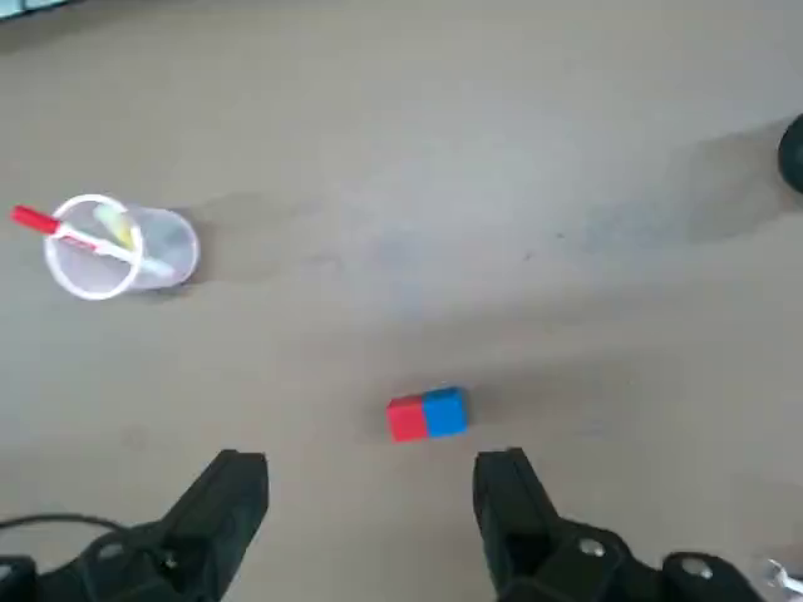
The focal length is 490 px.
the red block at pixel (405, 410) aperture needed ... 3.4 centimeters
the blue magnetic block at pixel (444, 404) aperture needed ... 3.8 centimeters
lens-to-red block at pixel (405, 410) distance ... 46.0 centimeters
